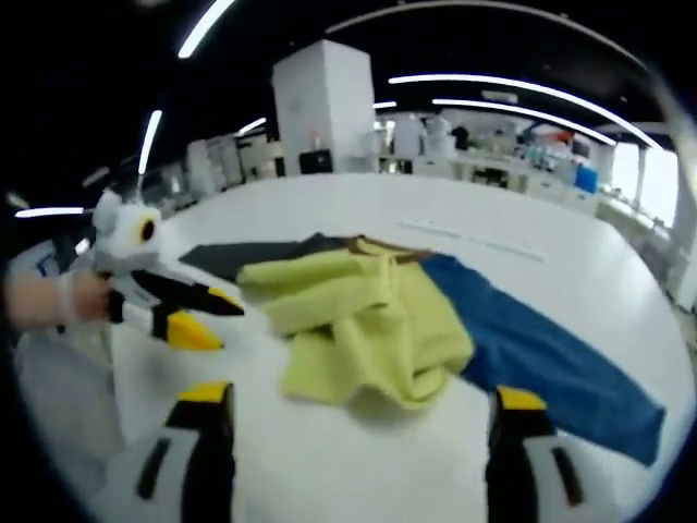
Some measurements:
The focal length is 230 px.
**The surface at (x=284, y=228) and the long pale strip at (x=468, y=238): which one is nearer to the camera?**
Between the surface at (x=284, y=228) and the long pale strip at (x=468, y=238), the one closer to the camera is the long pale strip at (x=468, y=238).

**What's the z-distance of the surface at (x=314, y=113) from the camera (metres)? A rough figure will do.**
The estimated depth of the surface at (x=314, y=113) from the camera is 2.25 metres.

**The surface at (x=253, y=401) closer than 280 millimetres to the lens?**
yes

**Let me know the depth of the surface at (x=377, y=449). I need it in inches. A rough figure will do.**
The surface at (x=377, y=449) is at a depth of 5 inches.

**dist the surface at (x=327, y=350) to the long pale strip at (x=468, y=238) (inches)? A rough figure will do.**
As the crow flies, the surface at (x=327, y=350) to the long pale strip at (x=468, y=238) is 13 inches.

